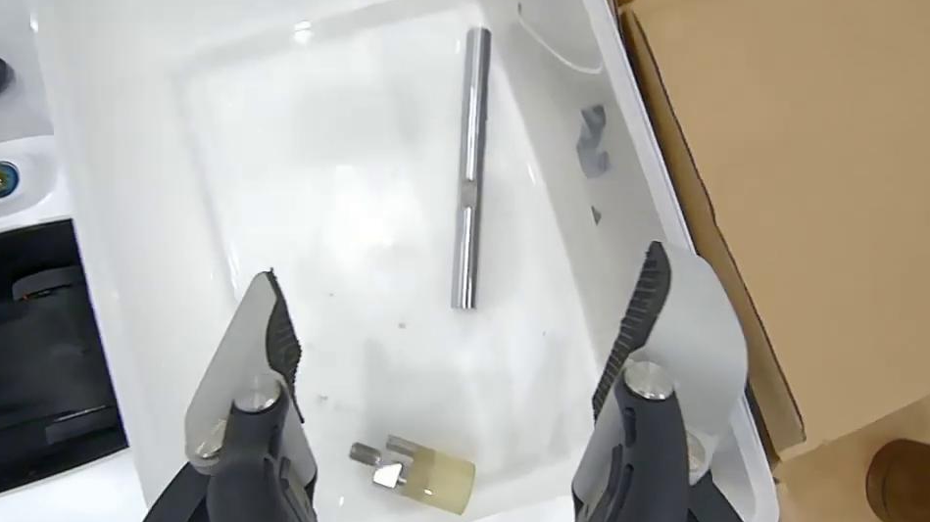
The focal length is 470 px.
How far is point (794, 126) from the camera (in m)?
0.21
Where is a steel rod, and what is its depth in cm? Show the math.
Pixel: (469, 166)
Opposite edges: (463, 308), (479, 28)
Size in pixels = √((479 − 463)² + (308 − 28)²) = 280 px
Actual size ≈ 15.0 cm
Distance = focal length × actual size ÷ size in pixels = 470 × 15.0 ÷ 280 = 25.2 cm
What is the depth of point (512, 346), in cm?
24.5
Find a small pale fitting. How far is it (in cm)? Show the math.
Pixel: (413, 472)
Opposite edges: (350, 449), (471, 492)
Size in pixels = √((471 − 350)² + (492 − 449)²) = 128 px
Actual size ≈ 6.1 cm
Distance = focal length × actual size ÷ size in pixels = 470 × 6.1 ÷ 128 = 22.4 cm
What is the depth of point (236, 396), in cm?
8.6
